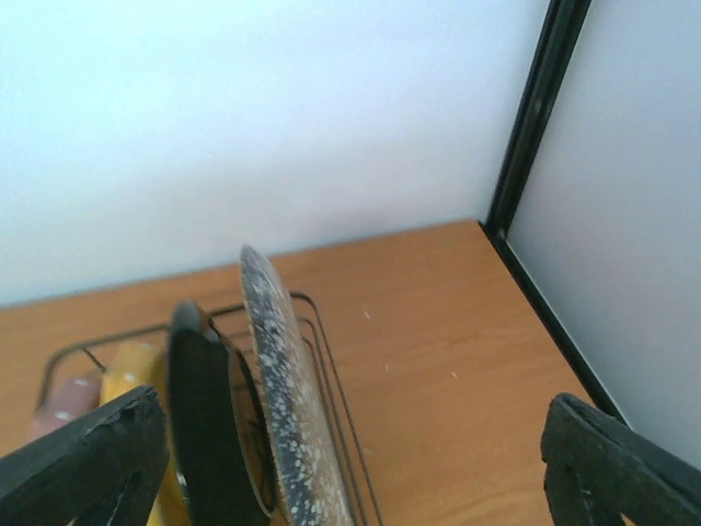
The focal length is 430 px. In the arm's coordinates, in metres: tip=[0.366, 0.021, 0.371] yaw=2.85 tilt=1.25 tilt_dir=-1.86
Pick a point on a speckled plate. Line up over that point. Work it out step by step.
Speckled plate: at (279, 373)
Where the gripper would land: below the picture
Gap right in the picture ≈ -0.039 m
Gap up in the picture ≈ 0.063 m
Picture right, in the arm's axes = (cos(yaw), sin(yaw)) = (cos(2.85), sin(2.85)) = (-0.958, 0.287)
Picture up, in the arm's axes = (-sin(yaw), cos(yaw)) = (-0.287, -0.958)
Move = gap right · picture right + gap up · picture up = -0.039 · (-0.958, 0.287) + 0.063 · (-0.287, -0.958) = (0.019, -0.072) m
New position = tip + move = (0.366, 0.021) + (0.019, -0.072) = (0.385, -0.051) m
Distance to move = √(0.019² + (-0.072)²) = 0.074 m
Already lined up (within 0.02 m)? 0.074 ≥ 0.02, so no
